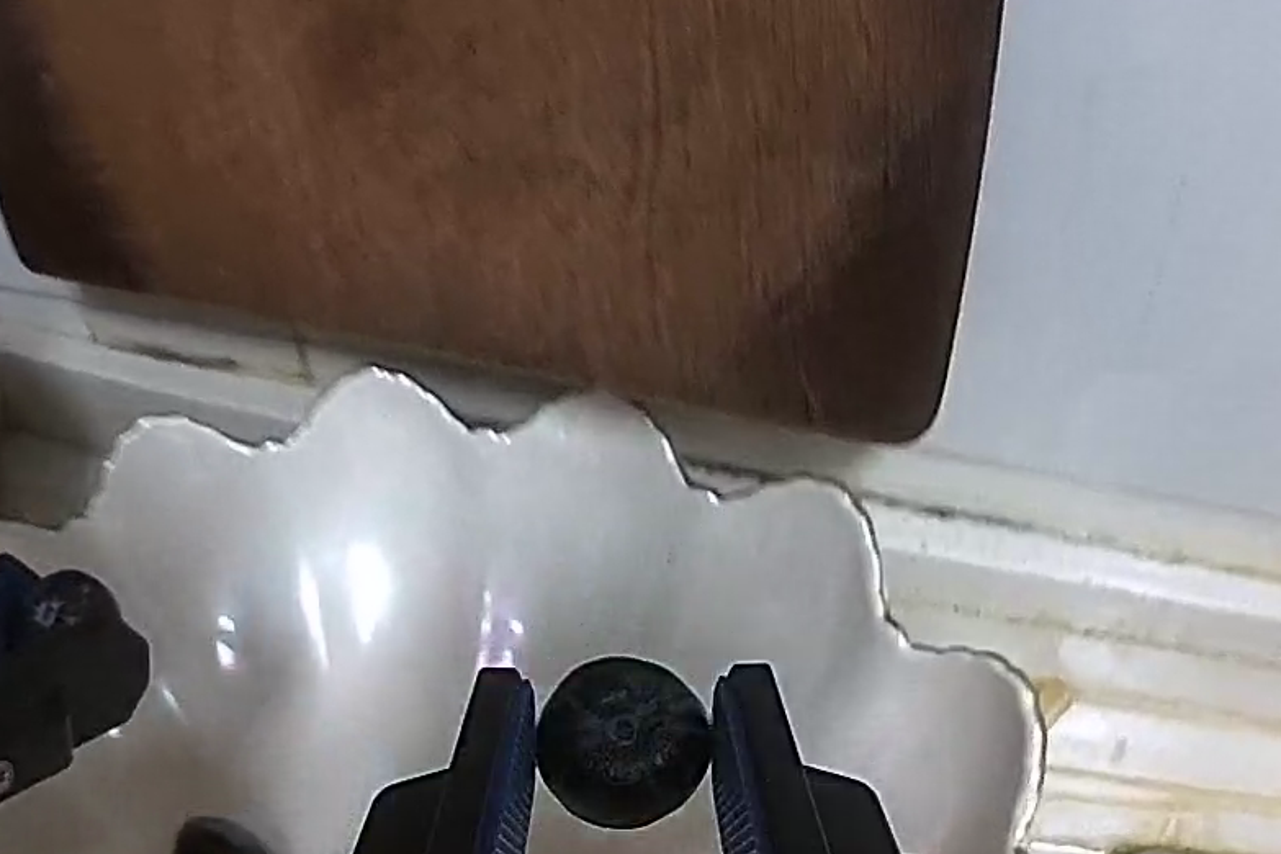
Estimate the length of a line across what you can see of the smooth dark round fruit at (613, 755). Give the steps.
True size ≈ 2.2 cm
Edges: (575, 814), (669, 672)
Size in the image = sqrt((669 - 575)^2 + (814 - 672)^2) = 170 px
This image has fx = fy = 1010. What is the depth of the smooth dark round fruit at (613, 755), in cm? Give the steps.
Depth = focal length * true size / size in the image = 1010 * 2.2 / 170 = 13.1 cm
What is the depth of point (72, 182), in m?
0.239
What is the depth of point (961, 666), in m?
0.189
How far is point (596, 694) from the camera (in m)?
0.126
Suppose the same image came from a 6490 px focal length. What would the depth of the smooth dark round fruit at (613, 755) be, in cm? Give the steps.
Depth = focal length * true size / size in the image = 6490 * 2.2 / 170 = 84.0 cm
